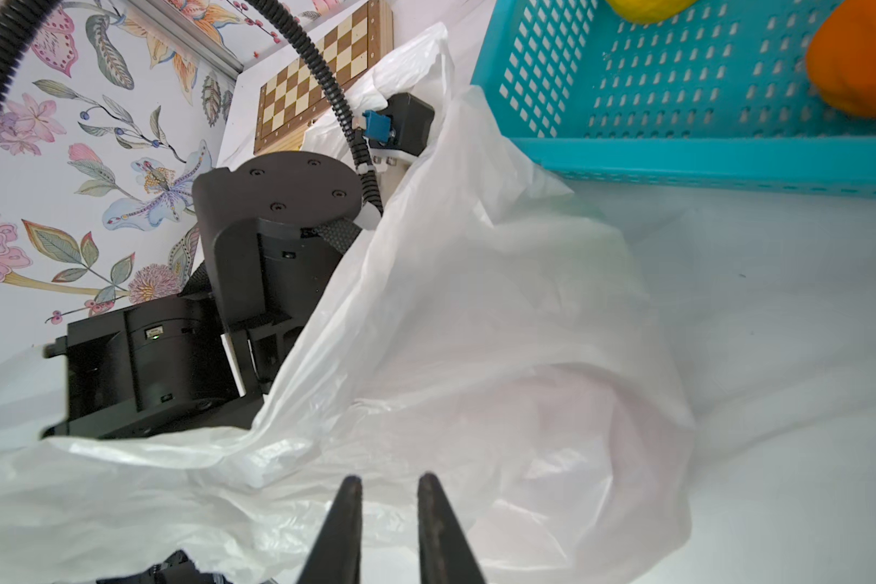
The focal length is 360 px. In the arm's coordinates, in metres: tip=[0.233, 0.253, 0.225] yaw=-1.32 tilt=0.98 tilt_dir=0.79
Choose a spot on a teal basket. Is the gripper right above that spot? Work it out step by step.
Teal basket: at (686, 99)
Spot straight below the gripper: (563, 445)
Offset right in the image ≈ 0.115 m
Offset up in the image ≈ 0.217 m
Image right, in the arm's axes = (cos(yaw), sin(yaw)) = (cos(-1.32), sin(-1.32)) = (0.248, -0.969)
Image up, in the arm's axes = (-sin(yaw), cos(yaw)) = (0.969, 0.248)
Move = offset right × image right + offset up × image up = 0.115 × (0.248, -0.969) + 0.217 × (0.969, 0.248) = (0.239, -0.058) m
Goal = tip + move = (0.233, 0.253) + (0.239, -0.058) = (0.472, 0.195) m
Distance to move = √(0.239² + (-0.058)²) = 0.246 m
Lined up (within 0.02 m)? 0.246 ≥ 0.02, so no
